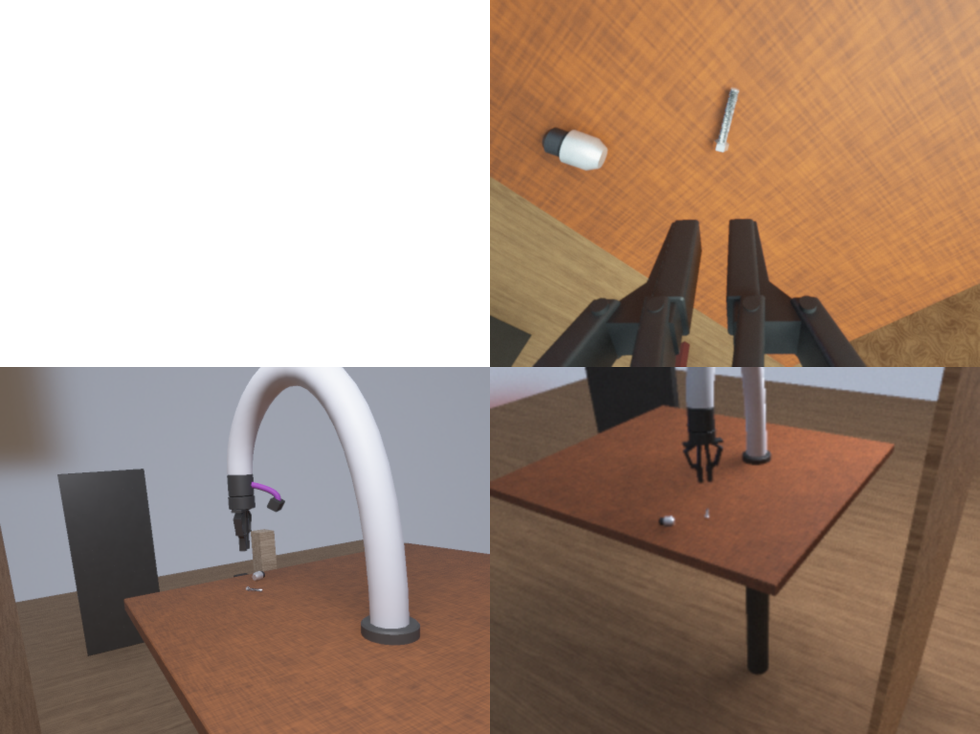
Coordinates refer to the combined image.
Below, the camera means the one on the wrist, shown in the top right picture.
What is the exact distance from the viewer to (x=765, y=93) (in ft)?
0.62

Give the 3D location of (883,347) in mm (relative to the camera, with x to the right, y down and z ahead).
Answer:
(263, 290, 516)

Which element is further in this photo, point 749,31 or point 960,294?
point 960,294

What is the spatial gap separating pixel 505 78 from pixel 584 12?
71 mm

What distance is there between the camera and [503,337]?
71.90 inches

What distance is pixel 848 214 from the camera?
0.780ft

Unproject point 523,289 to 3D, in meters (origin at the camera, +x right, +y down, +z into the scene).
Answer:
(-1.249, 0.626, 1.717)

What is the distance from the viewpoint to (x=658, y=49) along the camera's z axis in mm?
177

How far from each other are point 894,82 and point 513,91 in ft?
0.81

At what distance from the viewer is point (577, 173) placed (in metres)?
0.22

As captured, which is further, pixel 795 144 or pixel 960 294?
pixel 960 294

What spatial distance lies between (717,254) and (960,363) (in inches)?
17.10

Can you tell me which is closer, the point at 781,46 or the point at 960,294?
the point at 781,46

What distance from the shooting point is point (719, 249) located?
0.26 metres

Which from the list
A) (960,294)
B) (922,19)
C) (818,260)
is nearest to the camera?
(922,19)

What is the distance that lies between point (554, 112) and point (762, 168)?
0.491 feet

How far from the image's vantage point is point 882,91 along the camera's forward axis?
0.19m

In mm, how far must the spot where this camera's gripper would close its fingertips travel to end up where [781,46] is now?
124

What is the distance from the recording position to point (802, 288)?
0.28m

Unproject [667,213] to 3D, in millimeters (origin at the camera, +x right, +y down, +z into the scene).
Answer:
(-56, 25, 240)

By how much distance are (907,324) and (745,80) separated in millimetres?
542

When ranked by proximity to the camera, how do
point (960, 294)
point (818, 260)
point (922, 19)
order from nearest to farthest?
point (922, 19) < point (818, 260) < point (960, 294)

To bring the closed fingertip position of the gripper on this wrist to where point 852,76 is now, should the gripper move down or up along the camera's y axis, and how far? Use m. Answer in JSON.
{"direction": "up", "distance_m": 0.089}

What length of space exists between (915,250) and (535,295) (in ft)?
6.90

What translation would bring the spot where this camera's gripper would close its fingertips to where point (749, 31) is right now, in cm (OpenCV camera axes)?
(1.6, -11.1, 5.3)

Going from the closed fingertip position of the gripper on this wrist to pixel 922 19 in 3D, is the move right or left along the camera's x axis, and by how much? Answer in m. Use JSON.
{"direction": "right", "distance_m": 0.115}

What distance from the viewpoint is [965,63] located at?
17.8 centimetres
